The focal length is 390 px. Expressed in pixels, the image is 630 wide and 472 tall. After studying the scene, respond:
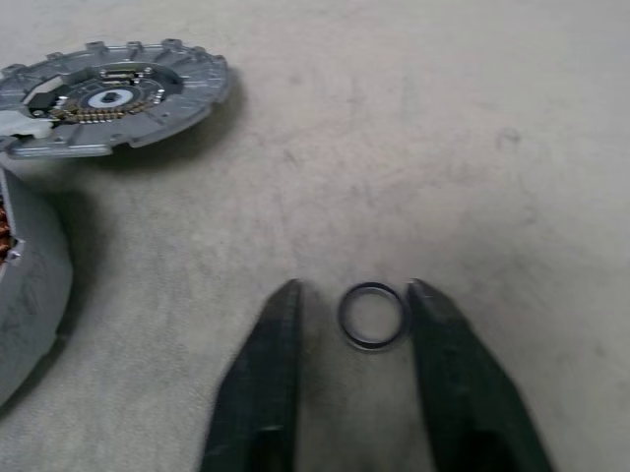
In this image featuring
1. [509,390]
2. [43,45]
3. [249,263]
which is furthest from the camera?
[43,45]

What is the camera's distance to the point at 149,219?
0.126 metres

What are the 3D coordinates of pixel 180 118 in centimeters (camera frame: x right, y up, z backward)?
(-4.0, 3.7, -12.1)

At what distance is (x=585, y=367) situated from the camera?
9.5 cm

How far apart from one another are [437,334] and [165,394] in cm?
6.9

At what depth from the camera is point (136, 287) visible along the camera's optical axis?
0.114 m

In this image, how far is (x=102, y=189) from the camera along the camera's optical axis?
0.134 metres

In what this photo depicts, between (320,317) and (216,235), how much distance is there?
4.2 centimetres

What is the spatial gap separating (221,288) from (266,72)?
0.323 ft

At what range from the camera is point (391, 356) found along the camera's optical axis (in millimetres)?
99

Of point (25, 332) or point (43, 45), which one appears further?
point (43, 45)

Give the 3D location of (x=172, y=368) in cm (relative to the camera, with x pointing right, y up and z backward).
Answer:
(-3.6, -3.5, -10.1)

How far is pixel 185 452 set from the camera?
0.298 ft

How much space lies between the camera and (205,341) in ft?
0.342

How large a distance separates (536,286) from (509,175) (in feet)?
0.124

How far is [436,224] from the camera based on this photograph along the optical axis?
120 millimetres

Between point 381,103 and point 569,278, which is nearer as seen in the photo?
point 569,278

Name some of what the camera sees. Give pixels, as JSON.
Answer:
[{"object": "small metal ring", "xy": [373, 317]}]
